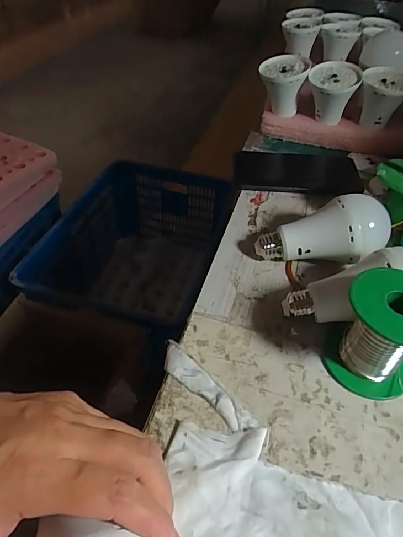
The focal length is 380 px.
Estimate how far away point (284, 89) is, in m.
0.493
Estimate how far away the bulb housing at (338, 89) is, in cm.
51.3
